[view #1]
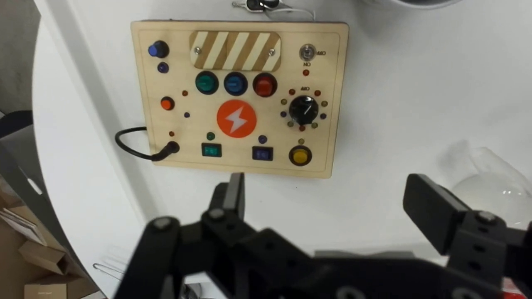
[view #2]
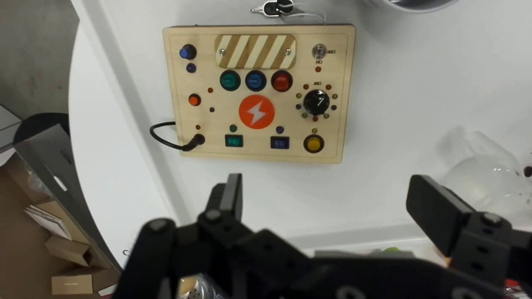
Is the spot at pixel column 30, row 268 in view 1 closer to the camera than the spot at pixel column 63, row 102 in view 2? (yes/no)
Yes
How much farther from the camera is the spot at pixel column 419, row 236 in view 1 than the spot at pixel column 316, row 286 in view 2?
27.3 cm
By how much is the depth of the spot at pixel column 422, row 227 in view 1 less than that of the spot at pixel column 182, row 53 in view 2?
15.9 cm
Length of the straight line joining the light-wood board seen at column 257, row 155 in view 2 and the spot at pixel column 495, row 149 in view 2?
23.8 cm
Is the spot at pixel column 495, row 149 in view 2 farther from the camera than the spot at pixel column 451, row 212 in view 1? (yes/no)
Yes
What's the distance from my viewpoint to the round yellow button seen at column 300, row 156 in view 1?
30.3 cm
